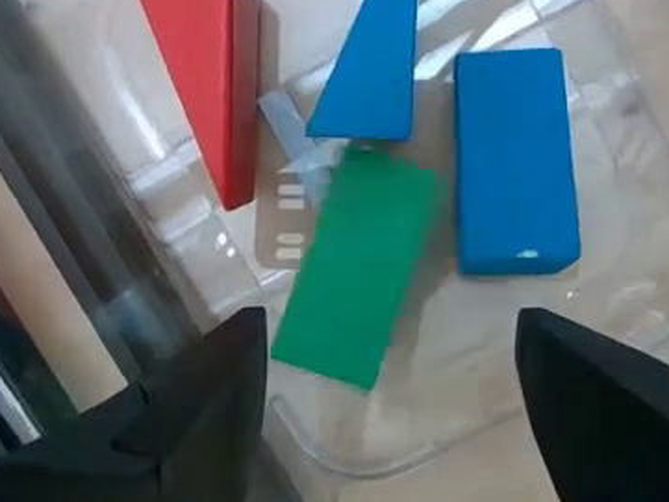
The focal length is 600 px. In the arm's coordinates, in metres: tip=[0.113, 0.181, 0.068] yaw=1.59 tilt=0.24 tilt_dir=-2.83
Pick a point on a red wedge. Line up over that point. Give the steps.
Red wedge: pixel (206, 60)
Going straight down, the gripper lands at: (386, 291)
Gap right in the image ≈ -0.045 m
Gap up in the image ≈ 0.060 m
Image right, in the arm's axes = (cos(yaw), sin(yaw)) = (cos(1.59), sin(1.59)) = (-0.019, 1.000)
Image up, in the arm's axes = (-sin(yaw), cos(yaw)) = (-1.000, -0.019)
Move = gap right · image right + gap up · image up = -0.045 · (-0.019, 1.000) + 0.060 · (-1.000, -0.019) = (-0.059, -0.046) m
Target = tip + move = (0.113, 0.181) + (-0.059, -0.046) = (0.054, 0.135) m
Length of the move = √((-0.059)² + (-0.046)²) = 0.075 m
Lined up before the move (within 0.02 m)? 0.075 ≥ 0.02, so no
